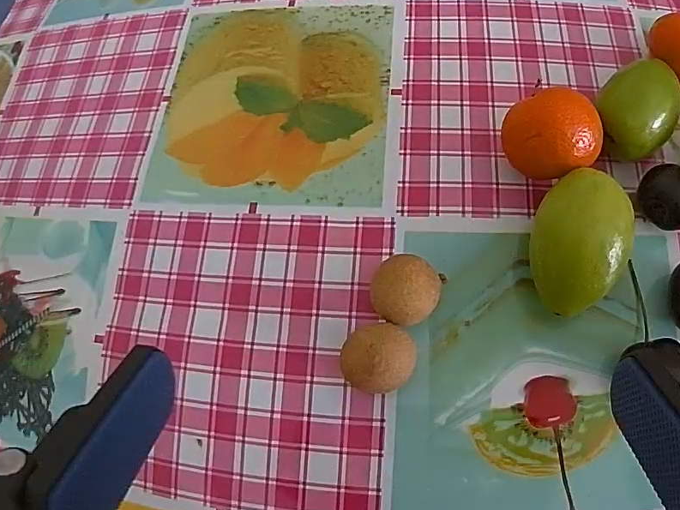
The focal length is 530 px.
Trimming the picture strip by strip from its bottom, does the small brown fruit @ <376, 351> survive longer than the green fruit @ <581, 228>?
no

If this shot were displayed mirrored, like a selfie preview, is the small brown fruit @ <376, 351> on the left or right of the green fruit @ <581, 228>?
right

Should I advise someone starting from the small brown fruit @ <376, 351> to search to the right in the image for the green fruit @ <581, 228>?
yes

